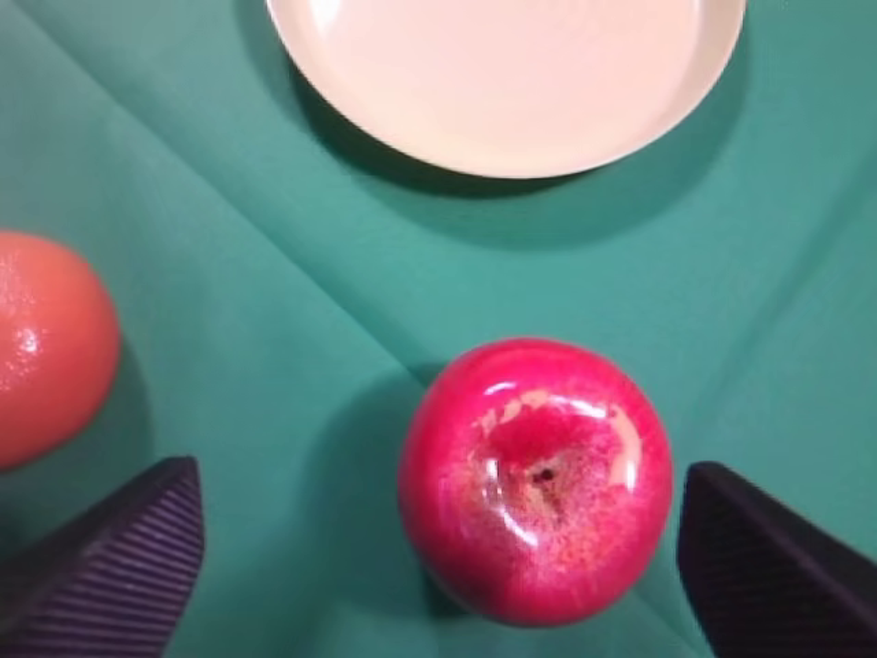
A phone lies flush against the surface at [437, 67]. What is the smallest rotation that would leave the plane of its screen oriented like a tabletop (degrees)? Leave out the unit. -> 3
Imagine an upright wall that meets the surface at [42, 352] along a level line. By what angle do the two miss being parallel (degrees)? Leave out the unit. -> 46
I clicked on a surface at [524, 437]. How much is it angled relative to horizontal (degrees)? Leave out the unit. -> 7
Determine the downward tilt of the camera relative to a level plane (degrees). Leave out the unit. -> 78
